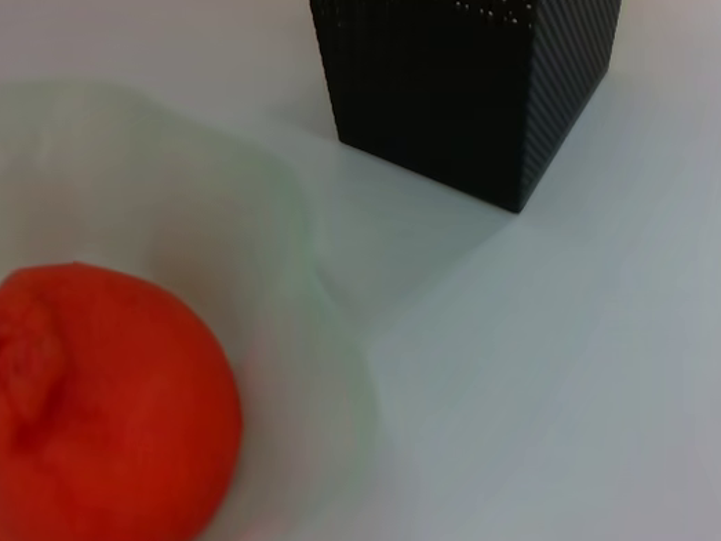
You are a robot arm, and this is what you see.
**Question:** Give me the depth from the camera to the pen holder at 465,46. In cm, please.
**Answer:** 22.4

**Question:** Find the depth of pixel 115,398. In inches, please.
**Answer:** 8.1

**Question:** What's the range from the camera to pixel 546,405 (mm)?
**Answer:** 244

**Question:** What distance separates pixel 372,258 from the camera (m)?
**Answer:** 0.275

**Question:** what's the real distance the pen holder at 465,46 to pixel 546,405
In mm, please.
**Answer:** 103

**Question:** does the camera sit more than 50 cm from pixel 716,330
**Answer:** No.

